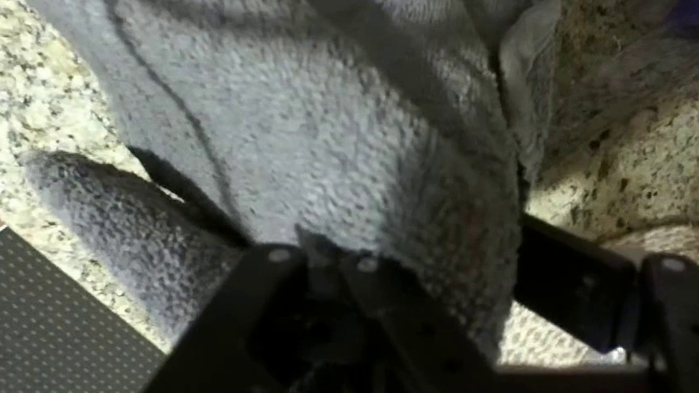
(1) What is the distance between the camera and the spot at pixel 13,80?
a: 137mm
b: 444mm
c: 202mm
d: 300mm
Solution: b
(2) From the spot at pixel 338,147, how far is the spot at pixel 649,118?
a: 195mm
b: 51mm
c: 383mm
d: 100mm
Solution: c
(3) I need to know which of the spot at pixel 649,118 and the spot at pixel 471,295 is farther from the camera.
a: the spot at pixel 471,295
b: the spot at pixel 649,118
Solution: b
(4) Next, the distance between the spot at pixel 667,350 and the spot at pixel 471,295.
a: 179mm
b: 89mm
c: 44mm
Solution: c
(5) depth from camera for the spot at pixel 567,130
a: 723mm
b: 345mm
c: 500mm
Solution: c
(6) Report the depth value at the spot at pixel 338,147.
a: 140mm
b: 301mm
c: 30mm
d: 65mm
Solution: a
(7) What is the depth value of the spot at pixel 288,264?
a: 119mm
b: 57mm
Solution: a
